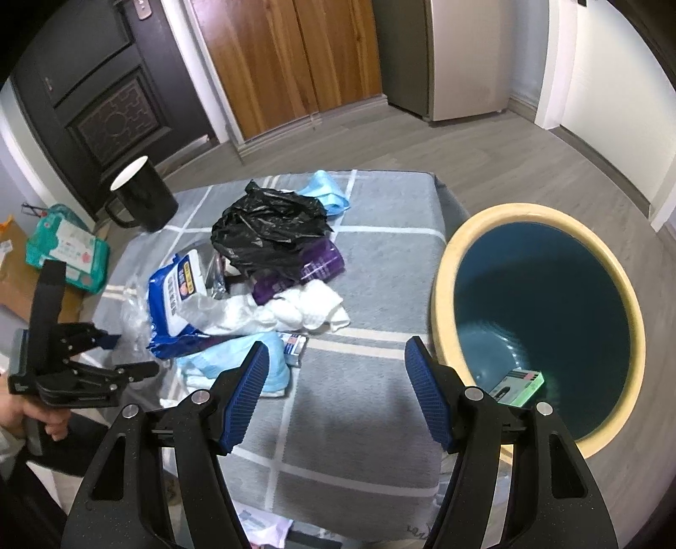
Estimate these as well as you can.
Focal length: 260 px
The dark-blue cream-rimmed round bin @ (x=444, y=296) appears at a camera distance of 186 millimetres.
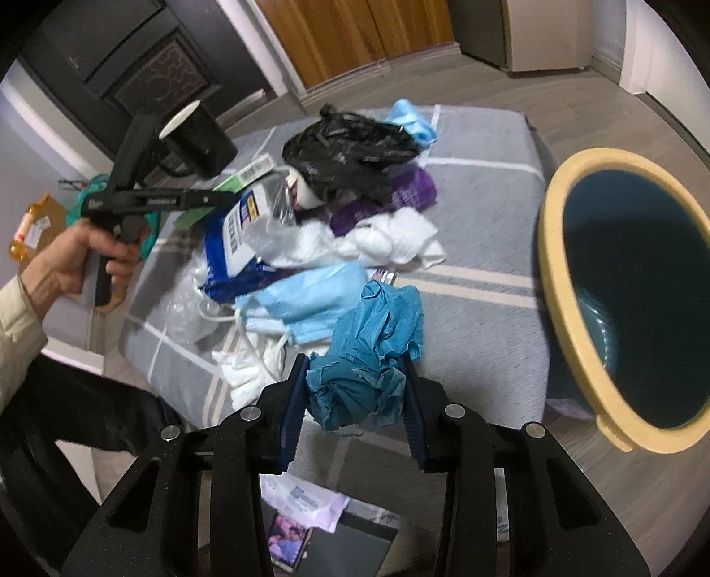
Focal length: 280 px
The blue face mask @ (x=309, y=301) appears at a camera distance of 165 millimetres.
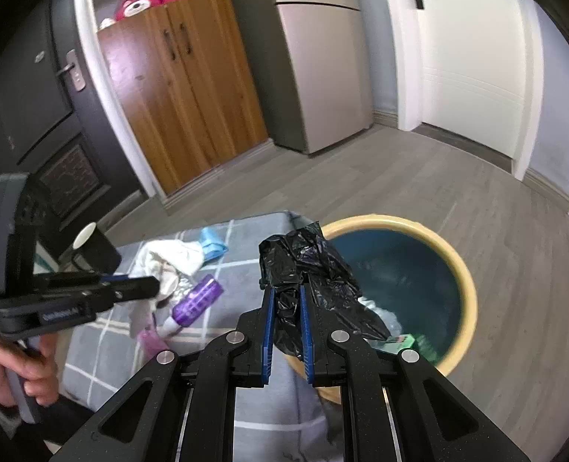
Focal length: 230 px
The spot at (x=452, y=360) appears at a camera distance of 157 millimetres.
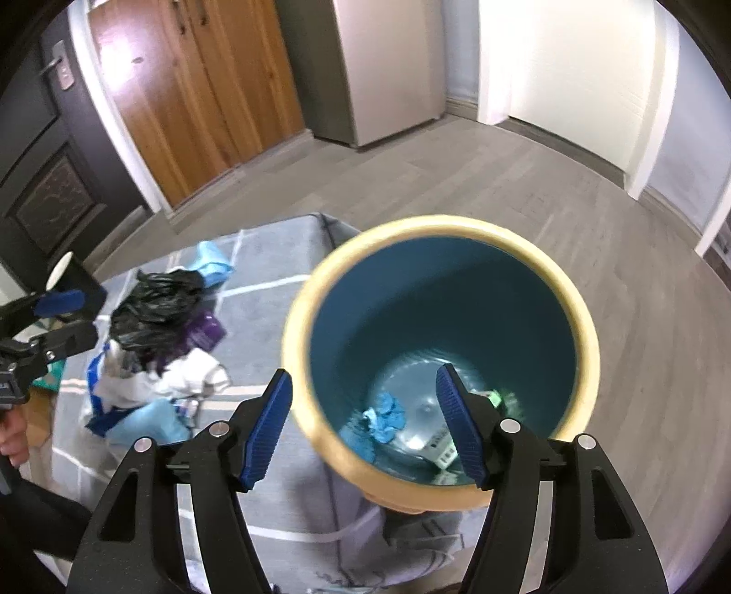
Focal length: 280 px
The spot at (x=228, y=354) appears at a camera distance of 251 millimetres.
